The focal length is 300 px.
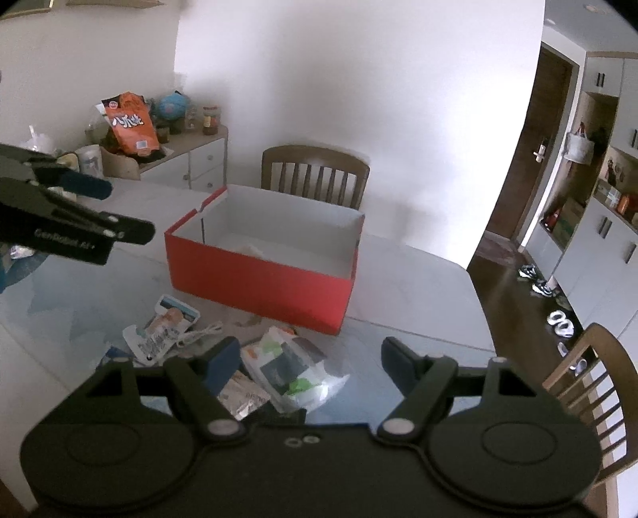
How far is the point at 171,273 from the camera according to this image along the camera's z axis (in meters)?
0.433

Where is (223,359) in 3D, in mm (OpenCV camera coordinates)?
(-34, 33, 107)

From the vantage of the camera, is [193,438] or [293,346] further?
[293,346]

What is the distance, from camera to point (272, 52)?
39.36 inches

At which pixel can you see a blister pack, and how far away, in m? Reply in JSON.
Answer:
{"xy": [172, 315], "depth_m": 0.390}

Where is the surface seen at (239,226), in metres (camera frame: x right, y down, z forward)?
(-0.151, -0.095, 0.596)

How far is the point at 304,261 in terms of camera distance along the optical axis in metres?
0.568

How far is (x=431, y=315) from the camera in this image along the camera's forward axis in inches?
19.56

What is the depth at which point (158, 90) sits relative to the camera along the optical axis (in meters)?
1.077

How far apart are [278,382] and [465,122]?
1181 mm

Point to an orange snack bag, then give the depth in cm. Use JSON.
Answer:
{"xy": [130, 124], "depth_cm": 71.7}

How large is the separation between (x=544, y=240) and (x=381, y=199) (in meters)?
1.980

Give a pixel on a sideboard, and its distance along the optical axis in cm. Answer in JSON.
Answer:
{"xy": [191, 159], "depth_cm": 105.4}

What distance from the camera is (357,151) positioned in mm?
1183

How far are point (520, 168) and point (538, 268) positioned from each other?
3.148 ft

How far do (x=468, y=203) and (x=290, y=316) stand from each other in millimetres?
1108

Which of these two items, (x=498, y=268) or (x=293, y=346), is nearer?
(x=293, y=346)

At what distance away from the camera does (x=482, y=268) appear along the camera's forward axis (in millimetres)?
2150

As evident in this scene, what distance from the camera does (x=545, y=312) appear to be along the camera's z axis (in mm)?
1793

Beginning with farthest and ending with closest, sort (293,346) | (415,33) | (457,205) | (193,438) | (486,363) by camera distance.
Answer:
(457,205), (415,33), (486,363), (293,346), (193,438)
